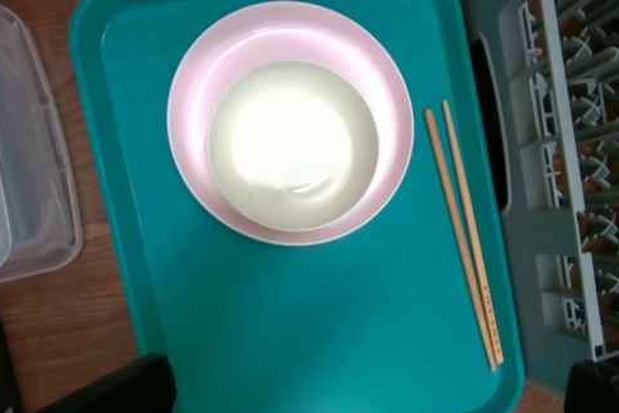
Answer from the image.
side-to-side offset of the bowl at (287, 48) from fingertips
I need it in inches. 2.6 inches left
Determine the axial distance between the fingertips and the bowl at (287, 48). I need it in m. roughly 0.282 meters
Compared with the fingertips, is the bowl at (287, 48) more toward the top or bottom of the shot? top
